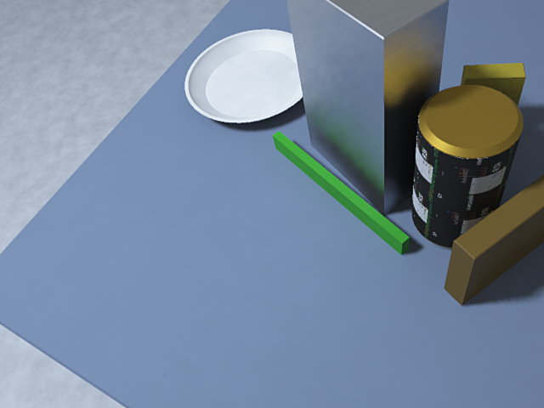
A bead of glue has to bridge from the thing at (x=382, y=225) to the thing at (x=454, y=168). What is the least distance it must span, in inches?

0.6in

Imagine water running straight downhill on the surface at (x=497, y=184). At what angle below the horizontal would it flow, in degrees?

89 deg

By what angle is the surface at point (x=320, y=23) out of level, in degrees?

90 deg

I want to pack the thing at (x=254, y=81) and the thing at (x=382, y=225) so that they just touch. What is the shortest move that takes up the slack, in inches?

0.9in

